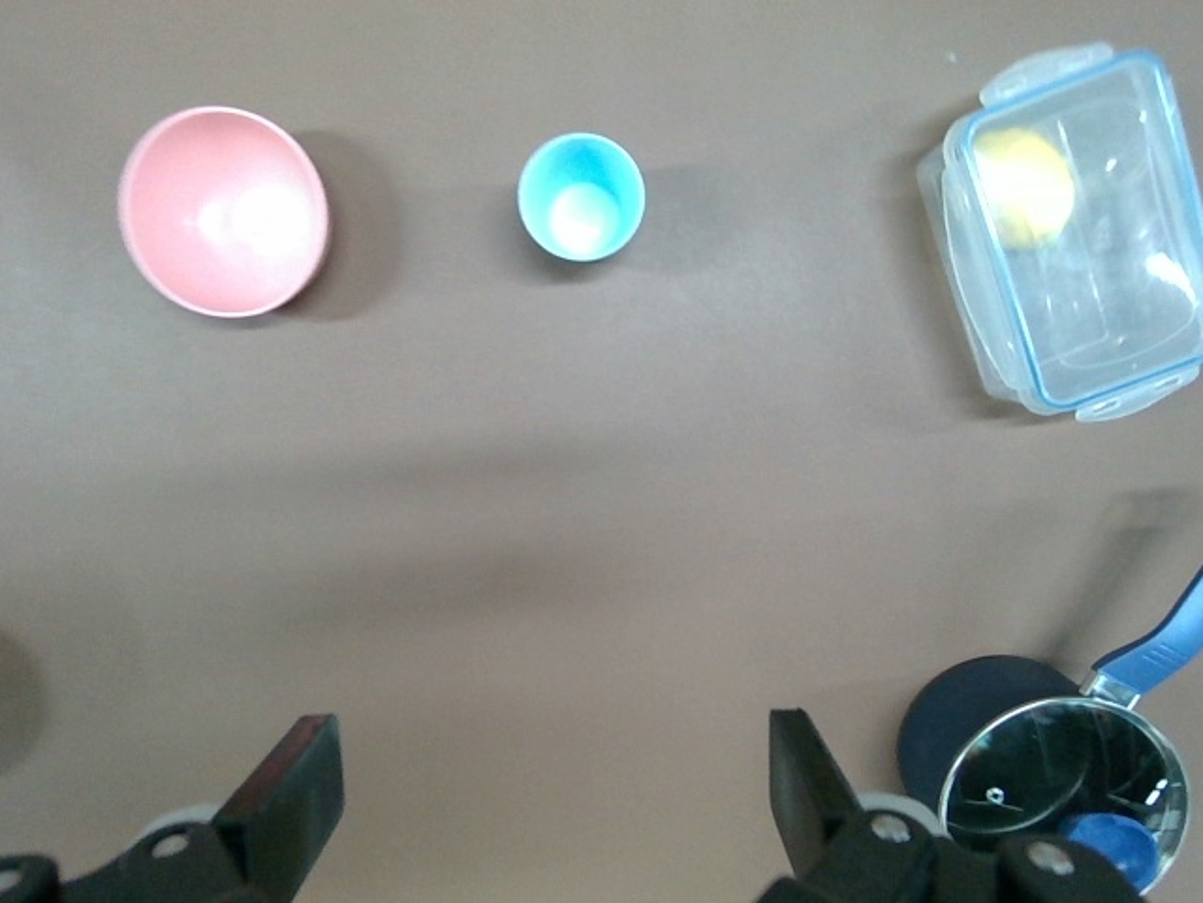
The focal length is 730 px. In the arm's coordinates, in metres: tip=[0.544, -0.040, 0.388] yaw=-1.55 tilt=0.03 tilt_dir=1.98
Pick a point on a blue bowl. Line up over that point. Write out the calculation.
Blue bowl: at (583, 183)
Going straight down, the gripper lands at: (600, 468)
Gap right in the picture ≈ -0.010 m
Gap up in the picture ≈ 0.206 m
Picture right, in the arm's axes = (cos(yaw), sin(yaw)) = (cos(-1.55), sin(-1.55)) = (0.021, -1.000)
Picture up, in the arm's axes = (-sin(yaw), cos(yaw)) = (1.000, 0.021)
Move = gap right × picture right + gap up × picture up = -0.010 × (0.021, -1.000) + 0.206 × (1.000, 0.021) = (0.206, 0.014) m
Goal = tip + move = (0.544, -0.040) + (0.206, 0.014) = (0.750, -0.026) m
Length of the move = √(0.206² + 0.014²) = 0.206 m
Already lined up (within 0.02 m)? 0.206 ≥ 0.02, so no
